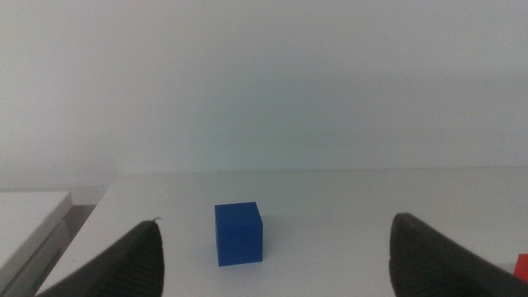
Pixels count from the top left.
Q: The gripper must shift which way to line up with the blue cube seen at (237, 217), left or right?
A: Left
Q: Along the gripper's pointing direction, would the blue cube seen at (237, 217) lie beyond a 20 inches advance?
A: No
